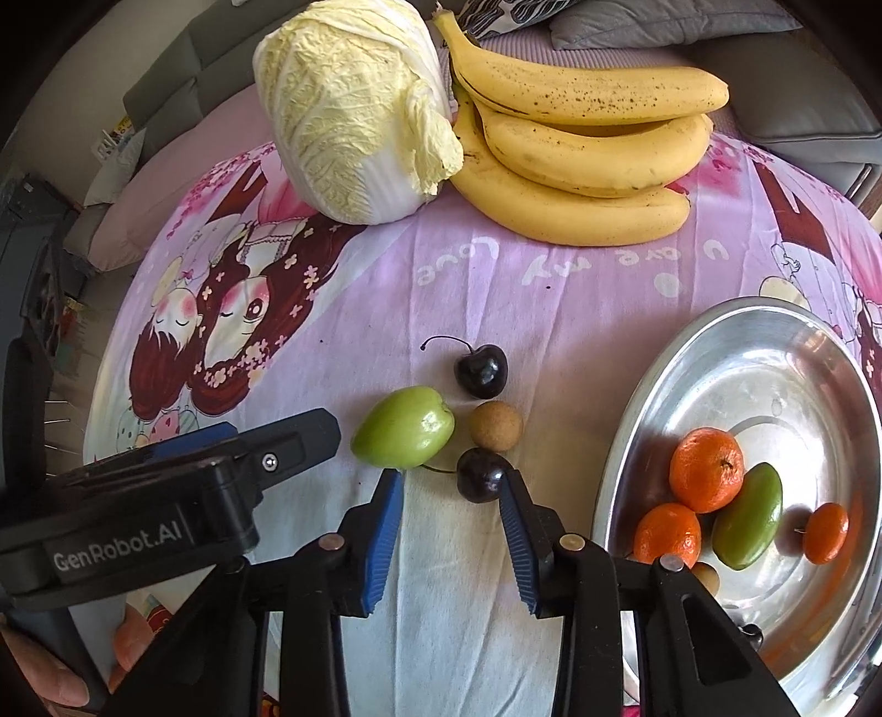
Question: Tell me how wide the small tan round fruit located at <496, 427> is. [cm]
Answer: Around 2.8 centimeters across.

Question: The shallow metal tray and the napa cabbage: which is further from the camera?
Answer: The farther one is the shallow metal tray.

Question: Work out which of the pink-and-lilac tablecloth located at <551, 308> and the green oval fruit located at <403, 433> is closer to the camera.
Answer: The green oval fruit is nearer the lens.

